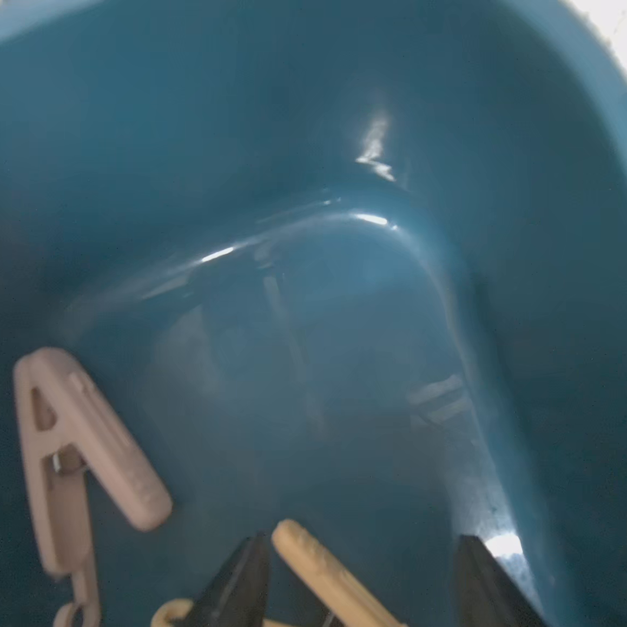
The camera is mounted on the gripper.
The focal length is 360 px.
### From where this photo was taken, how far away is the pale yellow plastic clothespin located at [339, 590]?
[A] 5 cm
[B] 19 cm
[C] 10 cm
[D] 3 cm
C

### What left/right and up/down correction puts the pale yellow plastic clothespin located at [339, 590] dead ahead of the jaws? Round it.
1 cm left, 1 cm down

